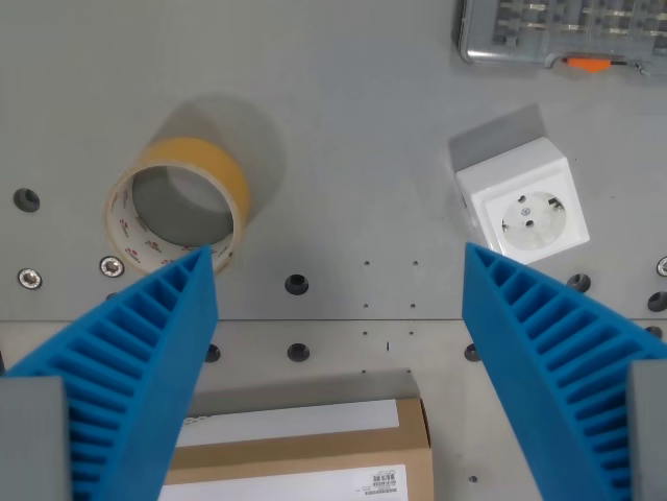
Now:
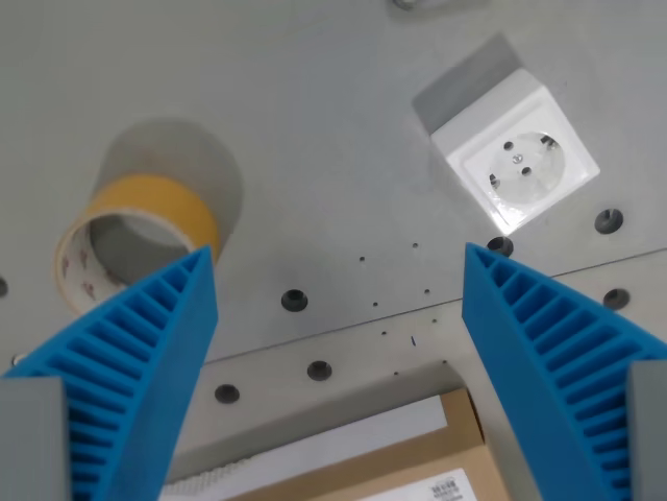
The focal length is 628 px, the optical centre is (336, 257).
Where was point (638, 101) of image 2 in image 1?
[629, 191]
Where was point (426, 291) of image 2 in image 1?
[412, 305]
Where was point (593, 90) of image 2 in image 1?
[596, 172]
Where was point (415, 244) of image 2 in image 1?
[415, 262]
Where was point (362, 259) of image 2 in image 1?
[366, 263]
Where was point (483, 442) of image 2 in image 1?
[428, 445]
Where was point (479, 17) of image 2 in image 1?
[524, 87]
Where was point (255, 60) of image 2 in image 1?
[330, 68]
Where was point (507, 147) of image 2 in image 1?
[520, 200]
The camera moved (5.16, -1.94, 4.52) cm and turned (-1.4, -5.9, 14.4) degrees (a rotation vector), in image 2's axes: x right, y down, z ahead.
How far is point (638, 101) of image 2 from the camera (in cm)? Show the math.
Same point in image 1: (629, 191)
Lens distortion: small
With the camera's turn undone = (629, 191) rotated by (1.4, 5.9, -14.4) degrees = (683, 88)
Shift in x = 683 − 638 = 45 px
Pixels from centre = 683 − 336 = 347 px
Depth = (focal length × move right − pixels from centre × move ahead) / shift = (628 × 5.16 − 347 × 4.52) / 45 = (3240.48 − 1568.44) / 45 = 1672.04 / 45 = 37.2 cm
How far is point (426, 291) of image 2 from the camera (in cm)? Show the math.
Same point in image 1: (412, 305)
Lens distortion: small
With the camera's turn undone = (412, 305) rotated by (1.4, 5.9, -14.4) degrees = (486, 262)
Shift in x = 486 − 426 = 60 px
Pixels from centre = 486 − 336 = 150 px
Depth = (focal length × move right − pixels from centre × move ahead) / shift = (628 × 5.16 − 150 × 4.52) / 60 = (3240.48 − 678) / 60 = 2562.48 / 60 = 42.7 cm
